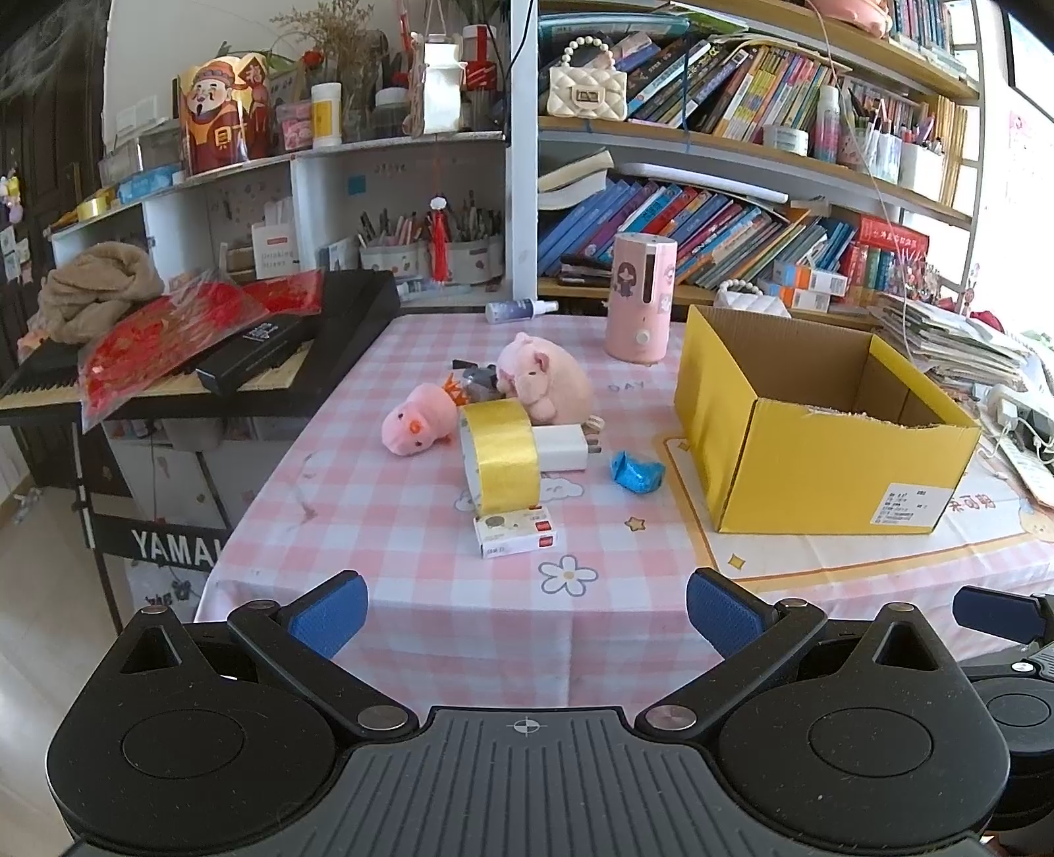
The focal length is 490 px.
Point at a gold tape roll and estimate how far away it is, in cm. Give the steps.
Position in the image: (499, 450)
Edges: (492, 400), (508, 511)
Apparent size = √((508 − 492)² + (511 − 400)²) = 112 px
True size ≈ 8.1 cm
Depth = focal length × true size ÷ apparent size = 490 × 8.1 ÷ 112 = 35.4 cm
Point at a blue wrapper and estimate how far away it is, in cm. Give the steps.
Position in the image: (638, 477)
Edges: (611, 465), (661, 482)
Apparent size = √((661 − 611)² + (482 − 465)²) = 53 px
True size ≈ 4.5 cm
Depth = focal length × true size ÷ apparent size = 490 × 4.5 ÷ 53 = 41.6 cm
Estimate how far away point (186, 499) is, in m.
1.109
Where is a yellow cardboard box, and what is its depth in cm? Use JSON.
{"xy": [814, 430], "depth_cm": 30.6}
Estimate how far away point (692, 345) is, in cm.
46.7
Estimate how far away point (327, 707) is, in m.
0.061
